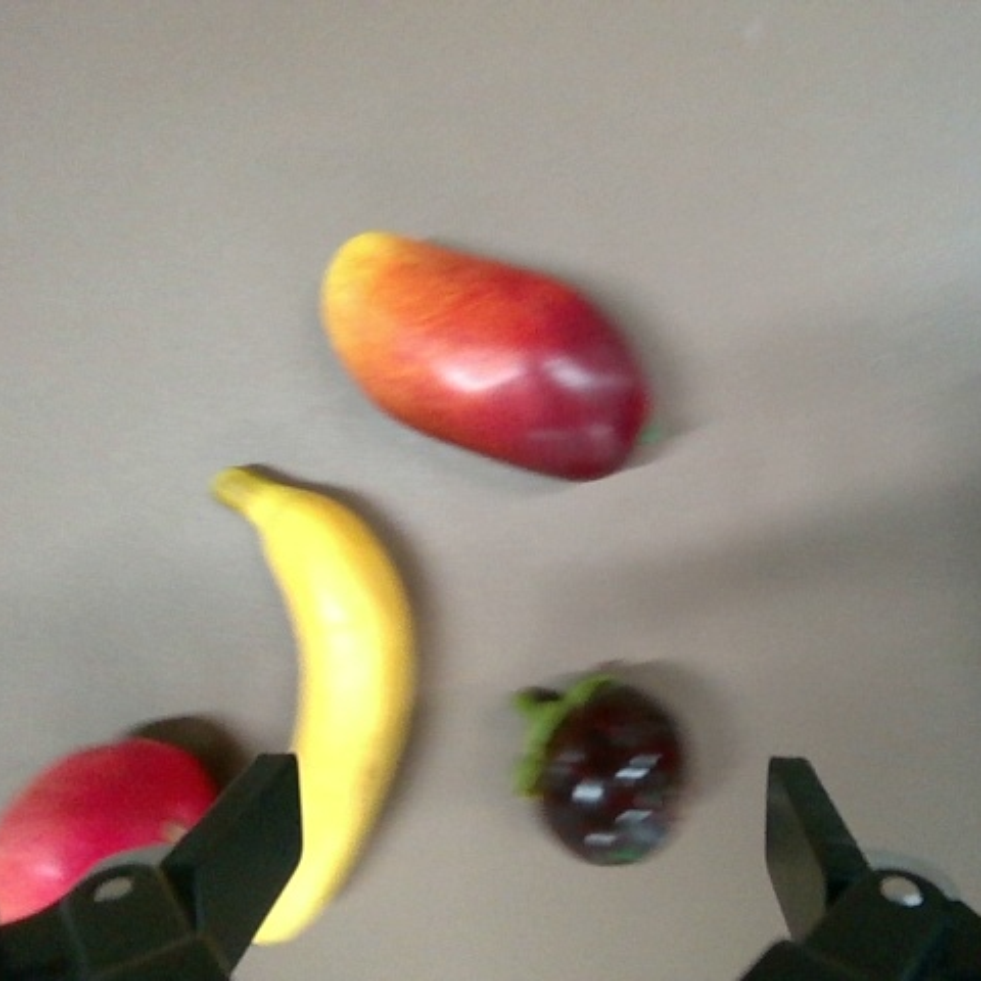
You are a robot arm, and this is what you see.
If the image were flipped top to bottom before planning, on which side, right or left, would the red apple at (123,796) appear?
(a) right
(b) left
(b)
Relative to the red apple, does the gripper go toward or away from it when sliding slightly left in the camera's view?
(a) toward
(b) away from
(a)
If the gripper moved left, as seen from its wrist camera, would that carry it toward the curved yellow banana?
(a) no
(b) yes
(b)
